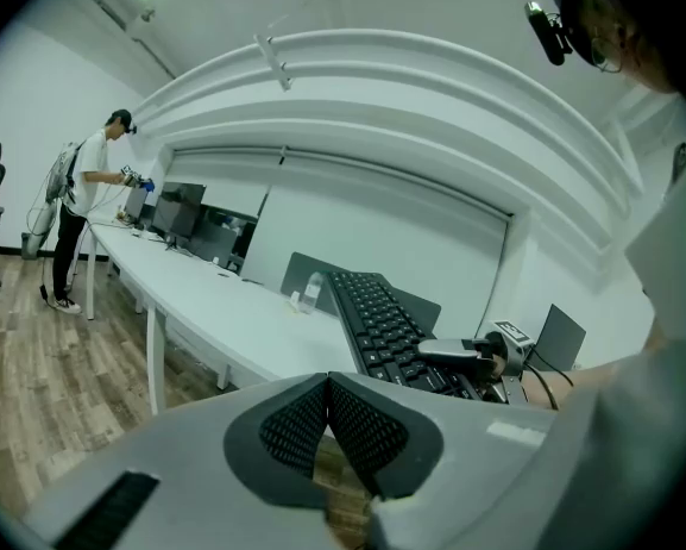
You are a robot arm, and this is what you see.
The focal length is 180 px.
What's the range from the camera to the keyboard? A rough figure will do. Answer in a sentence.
The keyboard is at a depth of 27 centimeters.
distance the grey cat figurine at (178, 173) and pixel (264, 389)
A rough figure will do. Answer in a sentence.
I don't see any grey cat figurine in this image.
